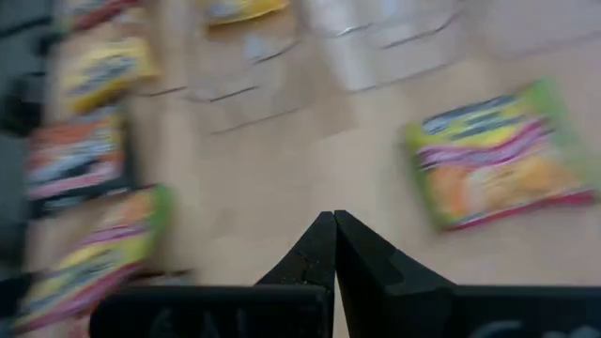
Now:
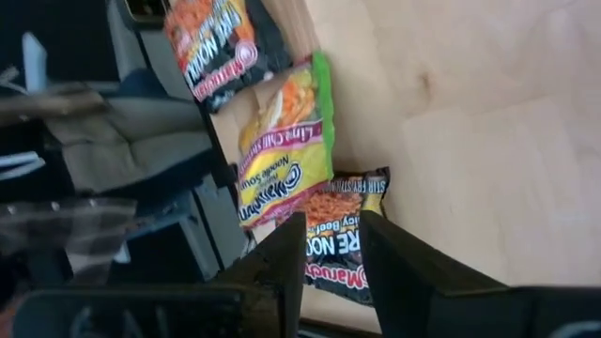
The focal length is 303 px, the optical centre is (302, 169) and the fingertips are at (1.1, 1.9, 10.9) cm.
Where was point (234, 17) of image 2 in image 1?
[111, 145]
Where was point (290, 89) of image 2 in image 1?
[136, 203]
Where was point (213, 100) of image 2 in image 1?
[57, 200]
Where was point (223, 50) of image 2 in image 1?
[87, 165]
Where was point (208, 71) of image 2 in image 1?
[62, 177]
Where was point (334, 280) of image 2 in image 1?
out of view
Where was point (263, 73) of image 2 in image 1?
[120, 187]
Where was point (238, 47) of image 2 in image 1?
[103, 166]
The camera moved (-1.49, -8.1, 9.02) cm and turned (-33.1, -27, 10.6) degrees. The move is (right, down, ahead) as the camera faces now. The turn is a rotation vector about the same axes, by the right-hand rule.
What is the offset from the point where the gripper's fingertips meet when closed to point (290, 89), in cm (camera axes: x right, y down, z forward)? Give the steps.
Match in image 1: (136, 203)
Lens distortion: small
Without the rotation = (136, 203) rotated by (33.1, 27, -10.6) degrees = (281, 39)
Parallax in y = 39 - 89 = -50 px
Pixels from centre = 39 - 169 = -130 px
Depth = (focal length * move down - pixels from centre * move ahead) / parallax = (303 * (-8.1) - (-130) * 9.02) / (-50) = (-2454.3 - (-1172.6)) / (-50) = -1281.7 / (-50) = 25.6 cm
Right of the camera = (x - centre x) * depth / focal length = (290 - 302) * 25.6 / 303 = -1.0 cm
Down from the camera = (y - centre y) * depth / focal length = (89 - 169) * 25.6 / 303 = -6.8 cm
From the fingertips = (right, down, depth) - fingertips = (-1.0, -6.8, 25.6) - (1.1, 1.9, 10.9) = (-2.1, -8.7, 14.7) cm
Between the fingers? no
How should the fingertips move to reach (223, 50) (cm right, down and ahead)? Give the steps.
Match in image 1: (87, 165)
Lens distortion: small
Without the rotation = (87, 165) rotated by (33.1, 27, -10.6) degrees = (231, 13)
Parallax in y = 13 - 50 = -37 px
Pixels from centre = 13 - 169 = -156 px
Depth = (focal length * move down - pixels from centre * move ahead) / parallax = (303 * (-8.1) - (-156) * 9.02) / (-37) = (-2454.3 - (-1407.12)) / (-37) = -1047.18 / (-37) = 28.3 cm
Right of the camera = (x - centre x) * depth / focal length = (223 - 302) * 28.3 / 303 = -7.4 cm
Down from the camera = (y - centre y) * depth / focal length = (50 - 169) * 28.3 / 303 = -11.1 cm
From the fingertips = (right, down, depth) - fingertips = (-7.4, -11.1, 28.3) - (1.1, 1.9, 10.9) = (-8.5, -13.0, 17.4) cm
Between the fingers? no
